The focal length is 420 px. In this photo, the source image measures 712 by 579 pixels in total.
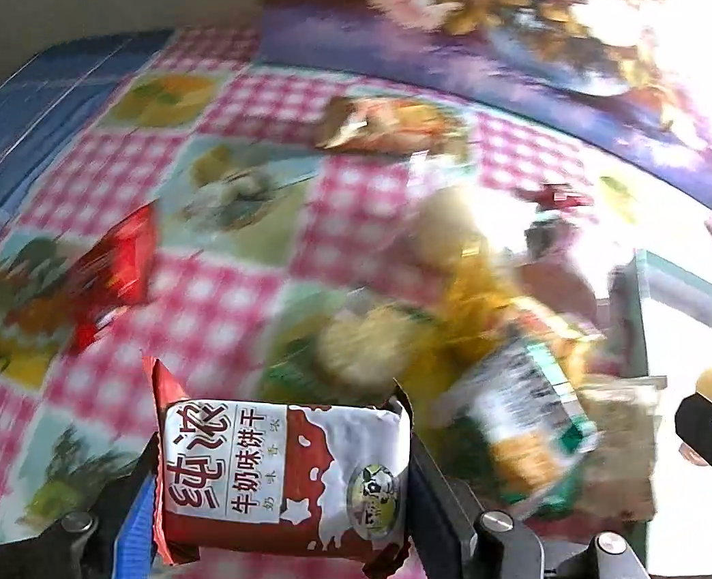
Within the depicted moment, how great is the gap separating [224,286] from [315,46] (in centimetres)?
29.8

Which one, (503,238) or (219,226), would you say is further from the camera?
(219,226)

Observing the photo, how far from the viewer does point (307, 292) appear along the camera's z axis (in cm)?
25.8

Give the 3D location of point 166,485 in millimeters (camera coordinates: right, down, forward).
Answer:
(-45, 48, 86)

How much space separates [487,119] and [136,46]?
18.04 inches

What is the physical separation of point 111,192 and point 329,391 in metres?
0.241

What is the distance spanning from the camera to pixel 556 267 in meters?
0.239

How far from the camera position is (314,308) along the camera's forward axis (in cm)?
25.3

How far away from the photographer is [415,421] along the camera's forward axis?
0.725 feet

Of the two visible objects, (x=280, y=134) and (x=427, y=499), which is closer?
(x=427, y=499)

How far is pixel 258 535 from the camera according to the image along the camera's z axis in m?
0.086

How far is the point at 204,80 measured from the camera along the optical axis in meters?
0.391

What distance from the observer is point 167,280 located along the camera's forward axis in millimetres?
253

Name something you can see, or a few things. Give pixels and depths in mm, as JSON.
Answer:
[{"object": "red snack packet", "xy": [114, 274], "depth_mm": 192}]

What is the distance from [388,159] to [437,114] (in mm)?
58

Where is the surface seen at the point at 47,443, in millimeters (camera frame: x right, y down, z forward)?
(-179, 89, 185)

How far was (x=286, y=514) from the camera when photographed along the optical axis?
0.290ft

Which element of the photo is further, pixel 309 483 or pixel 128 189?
pixel 128 189
